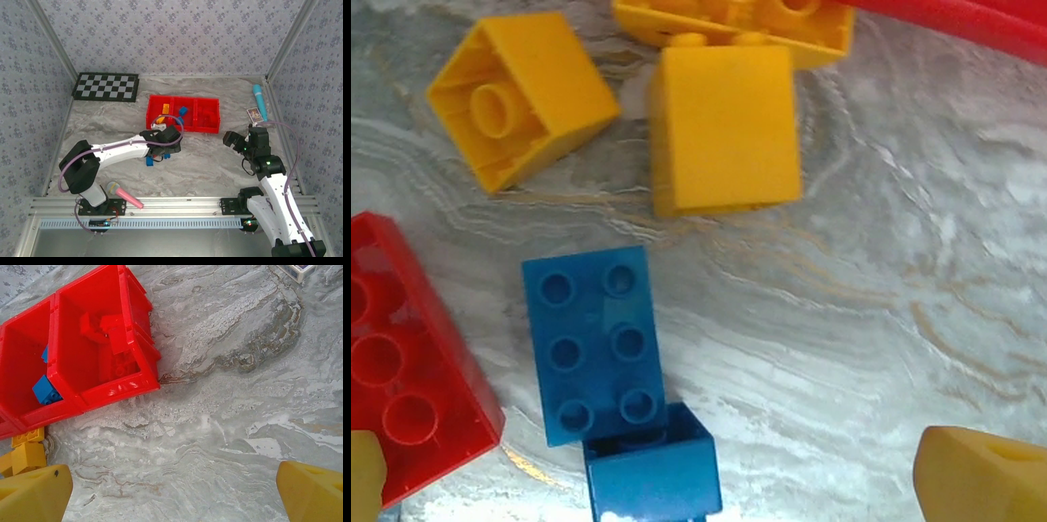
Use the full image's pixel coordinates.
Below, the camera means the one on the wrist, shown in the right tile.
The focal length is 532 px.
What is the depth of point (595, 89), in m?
0.137
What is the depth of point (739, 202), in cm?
12.8
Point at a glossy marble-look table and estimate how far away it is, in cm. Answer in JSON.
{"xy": [903, 275], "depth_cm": 16.9}
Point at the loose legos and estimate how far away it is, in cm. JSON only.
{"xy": [522, 97], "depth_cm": 12.8}
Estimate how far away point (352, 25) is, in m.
0.143
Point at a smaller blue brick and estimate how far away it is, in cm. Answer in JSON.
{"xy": [652, 477], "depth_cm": 12.5}
